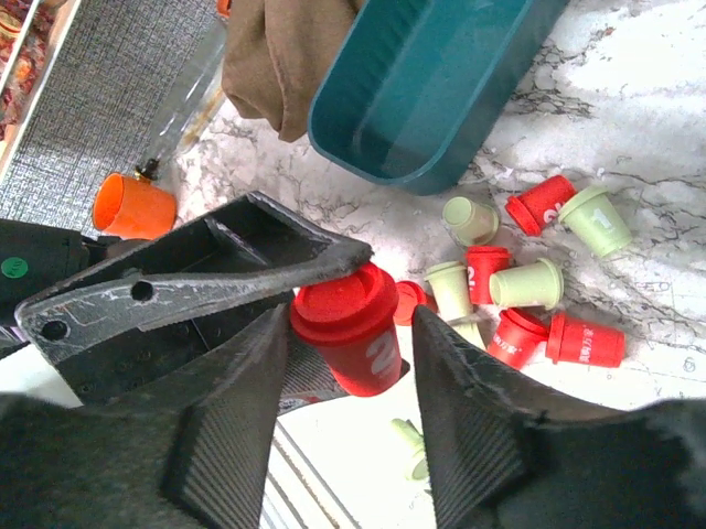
Which is farther out, the orange cap at (134, 205) or the spot at (365, 328)? -> orange cap at (134, 205)
Which is farther out, the spot at (325, 486) or the spot at (456, 304)? -> spot at (325, 486)
Which is farther out, the spot at (632, 375) or the spot at (362, 54)? -> spot at (362, 54)
Which is farther out, the spot at (91, 382) or the spot at (363, 213)? -> spot at (363, 213)
How distant is the spot at (632, 375) from the spot at (91, 382) in cm? Digits only. -> 30.4
